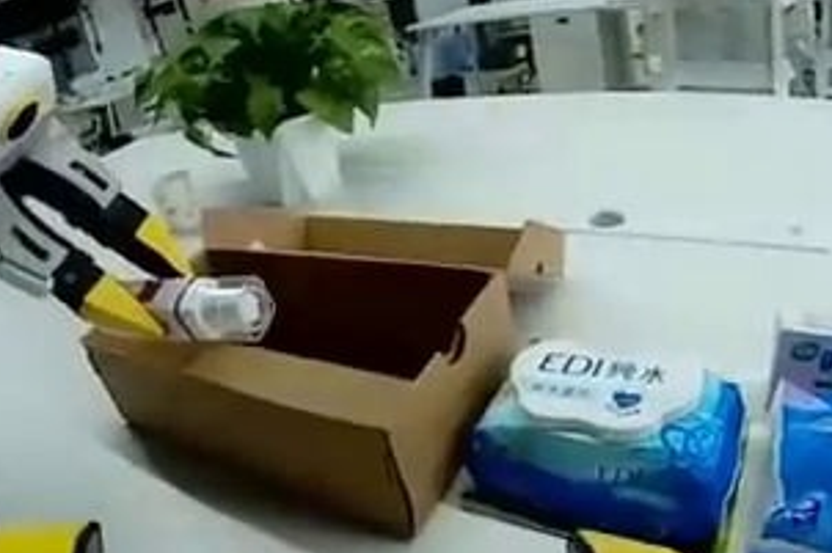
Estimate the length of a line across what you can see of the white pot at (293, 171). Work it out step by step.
Real span ≈ 14.0 cm
Edges: (243, 160), (337, 160)
Span in pixels = 337 - 243 = 94 px
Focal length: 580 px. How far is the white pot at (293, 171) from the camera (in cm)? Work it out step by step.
Depth = focal length · real span / span in pixels = 580 · 14.0 / 94 = 86.4 cm
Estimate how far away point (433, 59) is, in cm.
427.6
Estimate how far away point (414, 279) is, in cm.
40.6
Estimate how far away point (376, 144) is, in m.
1.063
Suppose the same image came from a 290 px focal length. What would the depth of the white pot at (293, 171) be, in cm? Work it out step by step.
Depth = focal length · real span / span in pixels = 290 · 14.0 / 94 = 43.2 cm
